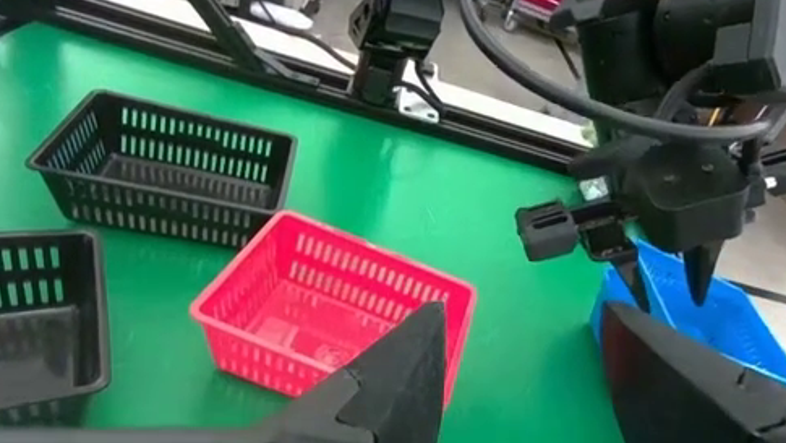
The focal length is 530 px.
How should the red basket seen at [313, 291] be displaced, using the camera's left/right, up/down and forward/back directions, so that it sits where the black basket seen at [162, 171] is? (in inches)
5.4 inches to the left, 3.7 inches up, 1.6 inches forward

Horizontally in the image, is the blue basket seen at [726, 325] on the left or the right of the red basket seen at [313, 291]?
right

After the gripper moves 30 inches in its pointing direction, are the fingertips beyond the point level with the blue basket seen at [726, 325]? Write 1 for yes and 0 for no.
1

